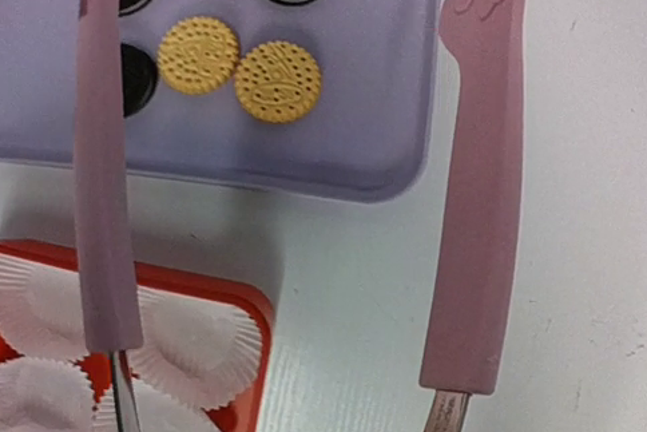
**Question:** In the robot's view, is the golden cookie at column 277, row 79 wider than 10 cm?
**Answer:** nope

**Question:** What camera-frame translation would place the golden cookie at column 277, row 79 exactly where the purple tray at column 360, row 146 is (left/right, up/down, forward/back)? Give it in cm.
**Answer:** right by 4.7; down by 3.5; forward by 1.3

